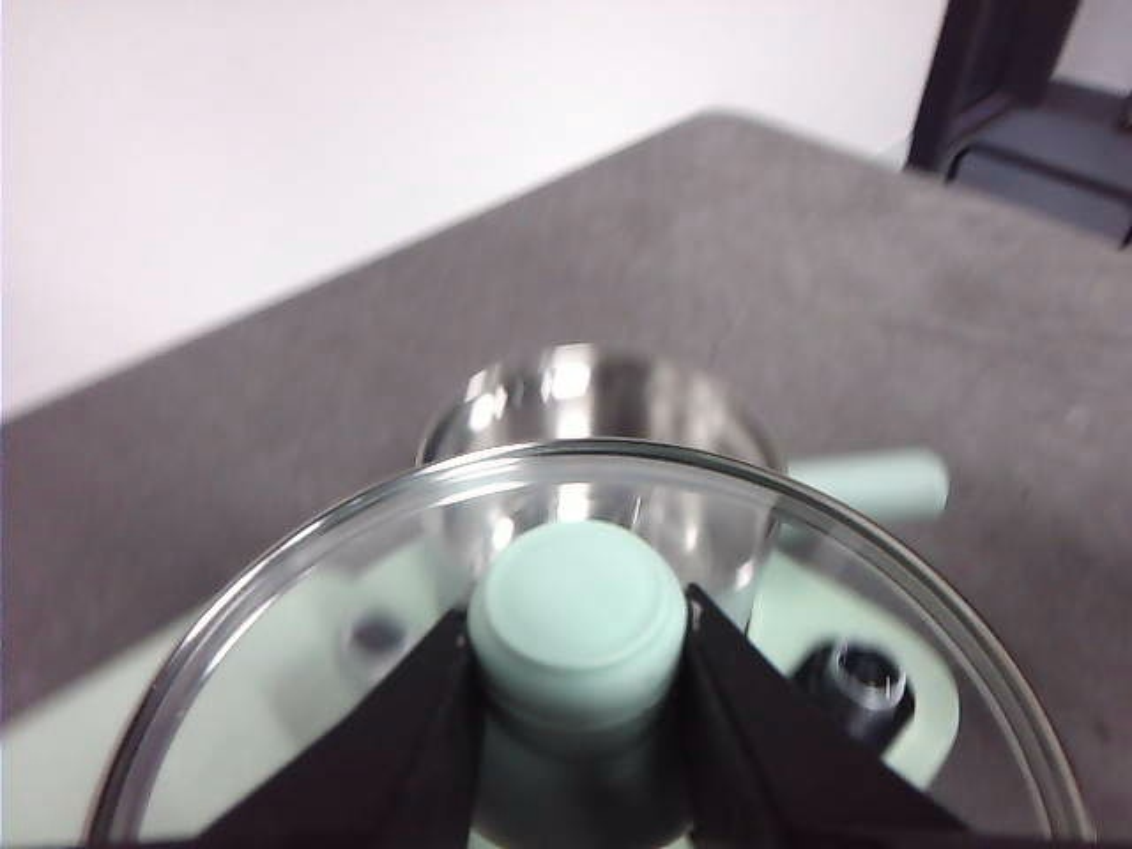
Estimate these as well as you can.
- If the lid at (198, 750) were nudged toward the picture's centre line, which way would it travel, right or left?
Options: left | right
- right
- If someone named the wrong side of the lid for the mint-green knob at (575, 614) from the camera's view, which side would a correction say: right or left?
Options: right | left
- right
